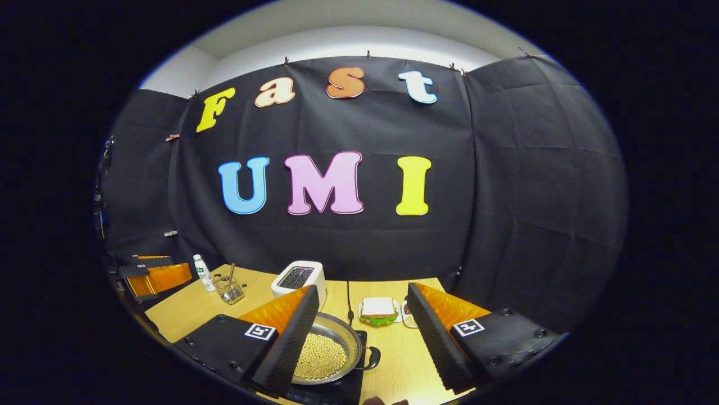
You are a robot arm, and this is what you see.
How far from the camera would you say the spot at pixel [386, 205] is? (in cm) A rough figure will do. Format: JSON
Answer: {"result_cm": 87}
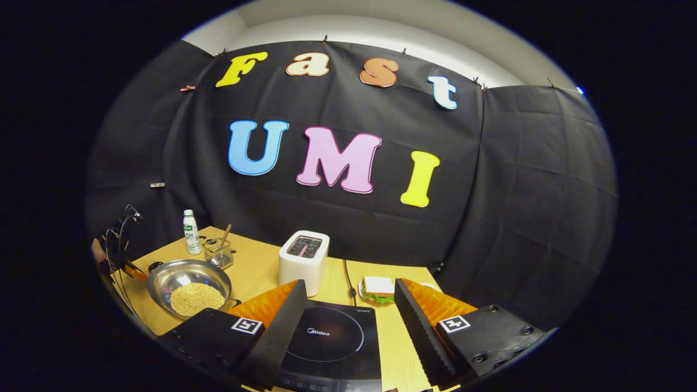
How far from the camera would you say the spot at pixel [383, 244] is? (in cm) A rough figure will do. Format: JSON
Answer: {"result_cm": 94}
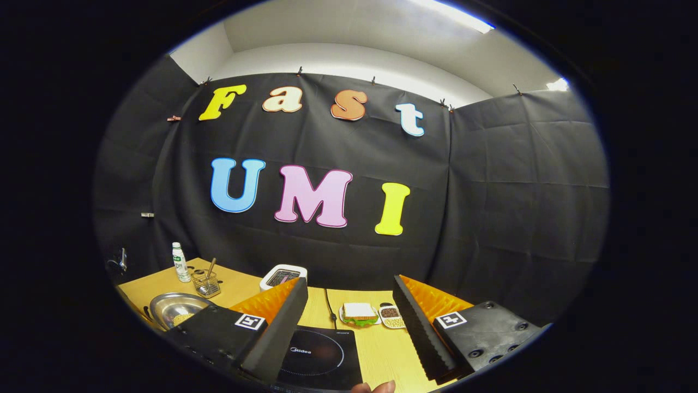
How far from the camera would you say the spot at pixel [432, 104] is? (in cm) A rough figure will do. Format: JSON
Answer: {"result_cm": 111}
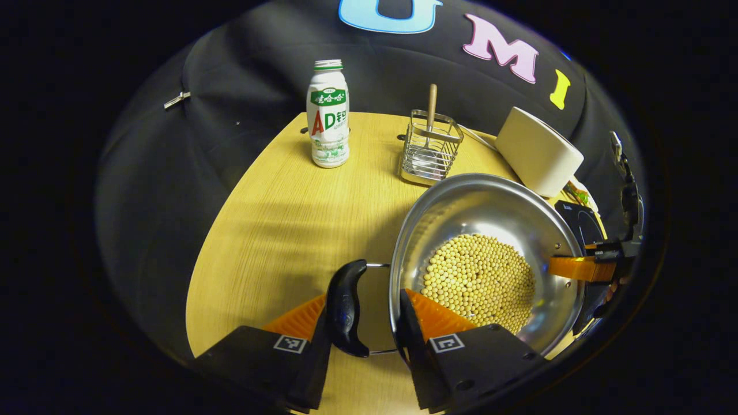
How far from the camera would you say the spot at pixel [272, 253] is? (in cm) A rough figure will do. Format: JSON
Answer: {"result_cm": 18}
